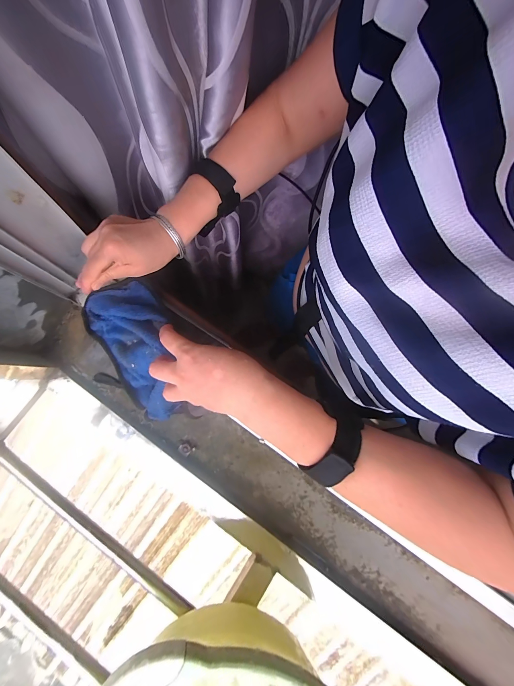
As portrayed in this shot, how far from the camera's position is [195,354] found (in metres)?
0.262

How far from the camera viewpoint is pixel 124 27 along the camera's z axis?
5.98 inches

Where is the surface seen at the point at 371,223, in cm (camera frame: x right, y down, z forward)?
(7.8, -8.6, 18.9)

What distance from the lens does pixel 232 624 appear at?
34.0 centimetres

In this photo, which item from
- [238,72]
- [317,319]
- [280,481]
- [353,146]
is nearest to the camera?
[353,146]

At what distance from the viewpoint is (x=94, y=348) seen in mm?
386

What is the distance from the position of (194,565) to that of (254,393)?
1.714 metres

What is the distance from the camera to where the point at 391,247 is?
193mm

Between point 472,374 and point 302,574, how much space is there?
1.283ft

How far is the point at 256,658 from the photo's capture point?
0.270m

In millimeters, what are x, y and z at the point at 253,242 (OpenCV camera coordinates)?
(-17, -336, 854)

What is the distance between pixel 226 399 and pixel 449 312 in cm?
17.9

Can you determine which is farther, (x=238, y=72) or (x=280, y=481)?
(x=280, y=481)

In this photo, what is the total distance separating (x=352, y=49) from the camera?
7.51 inches

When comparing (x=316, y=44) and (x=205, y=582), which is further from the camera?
(x=205, y=582)

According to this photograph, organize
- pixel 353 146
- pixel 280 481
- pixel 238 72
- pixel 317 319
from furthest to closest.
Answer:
1. pixel 280 481
2. pixel 317 319
3. pixel 238 72
4. pixel 353 146

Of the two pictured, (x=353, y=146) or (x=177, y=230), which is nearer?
(x=353, y=146)

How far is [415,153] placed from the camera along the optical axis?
0.158 metres

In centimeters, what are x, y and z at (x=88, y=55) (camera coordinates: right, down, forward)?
(-18.2, -31.1, 24.6)

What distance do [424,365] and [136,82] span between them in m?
0.300

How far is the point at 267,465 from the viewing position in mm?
399

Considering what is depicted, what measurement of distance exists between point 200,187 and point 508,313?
0.292 metres

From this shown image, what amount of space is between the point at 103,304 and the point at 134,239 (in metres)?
0.110
